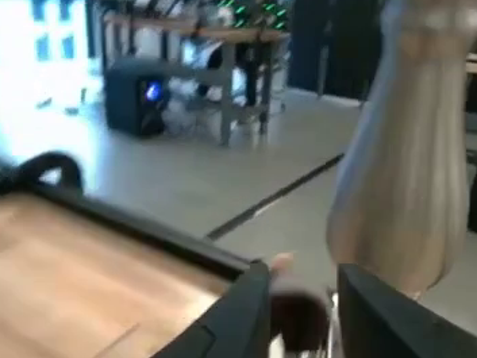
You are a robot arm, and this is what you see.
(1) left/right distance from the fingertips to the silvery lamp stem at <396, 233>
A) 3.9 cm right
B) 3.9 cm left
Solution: A
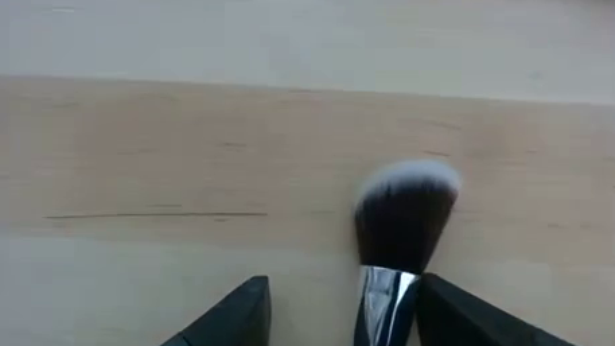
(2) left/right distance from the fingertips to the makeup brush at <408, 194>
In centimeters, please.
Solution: 1.3 cm right
